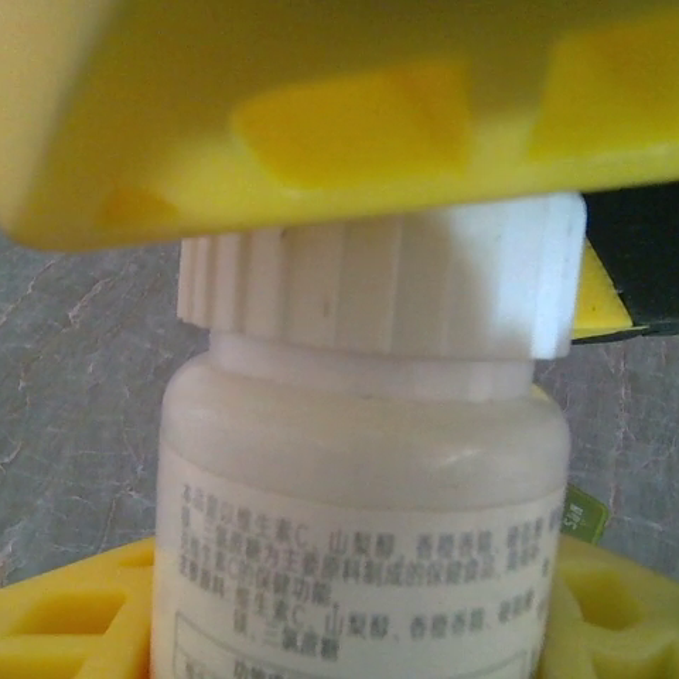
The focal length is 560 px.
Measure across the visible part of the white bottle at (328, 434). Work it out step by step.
Physical span ~ 4.2 cm
Edges: (162, 427), (568, 445)
Span in the image = sqrt((568 - 162)**2 + (445 - 427)**2) = 406 px
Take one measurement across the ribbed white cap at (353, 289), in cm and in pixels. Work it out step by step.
Physical span ~ 4.2 cm
Edges: (180, 302), (577, 274)
Span in the image = sqrt((577 - 180)**2 + (302 - 274)**2) = 398 px
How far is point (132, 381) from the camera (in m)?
0.321
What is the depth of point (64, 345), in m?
0.332
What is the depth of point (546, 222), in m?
0.052
